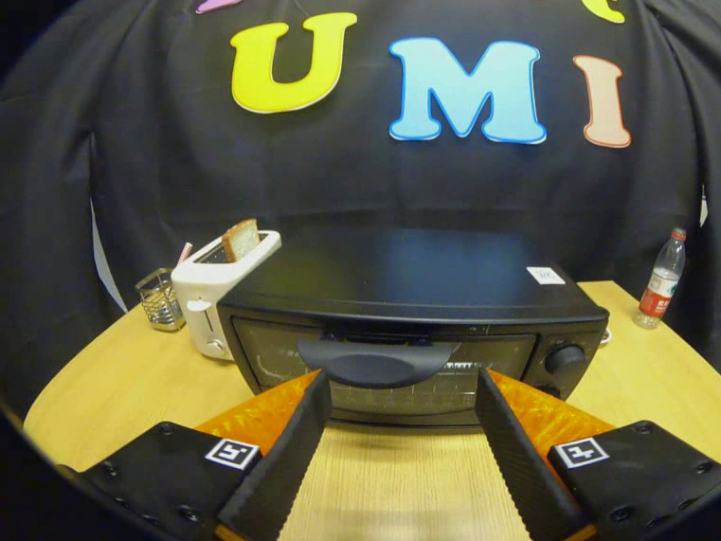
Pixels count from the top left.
Q: Could you check if the spot at [436, 327] is closer to the camera than 10 cm?
A: No
Q: At what distance from the camera does the spot at [245, 341] appear? [centimetres]
A: 24.1 cm
Q: Tell me by how much the spot at [445, 227] is farther from the camera than the spot at [194, 309]. [centimetres]
A: 35.9 cm
Q: How far would I have to move to get from the spot at [445, 227] to the spot at [217, 237] in a straight line? [centimetres]
A: 58.6 cm
Q: which of the spot at [547, 278] and the spot at [217, 237] does the camera see from farther away
A: The spot at [217, 237]
Q: What's the range from the camera to the spot at [359, 467]? [centimetres]
A: 24.9 cm
